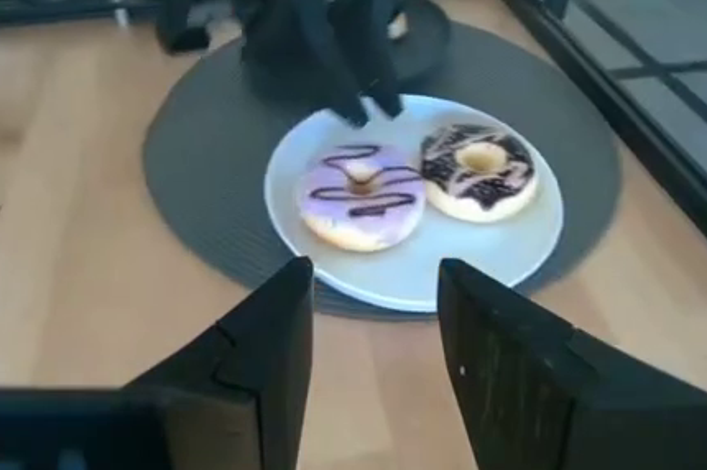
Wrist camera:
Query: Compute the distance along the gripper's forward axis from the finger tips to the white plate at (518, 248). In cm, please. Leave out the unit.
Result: 20.3
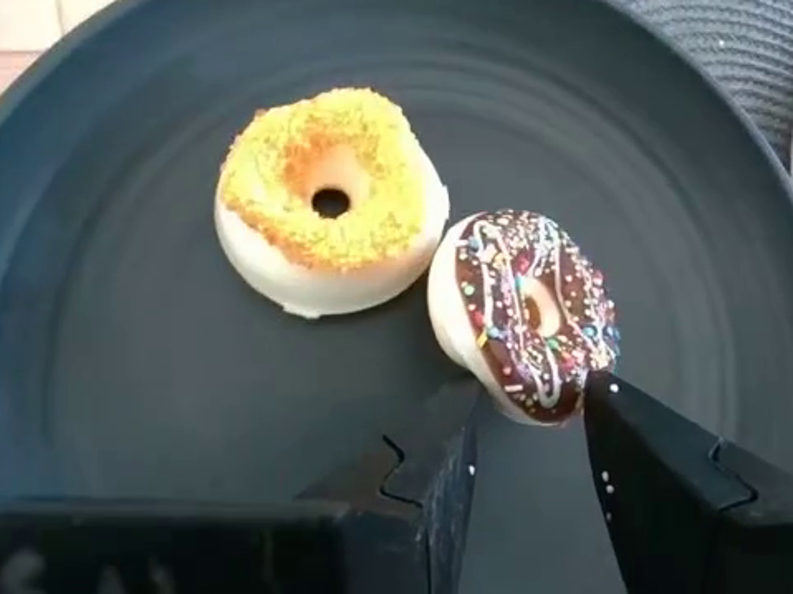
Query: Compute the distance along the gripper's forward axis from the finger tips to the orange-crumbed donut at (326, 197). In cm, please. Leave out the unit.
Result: 2.0
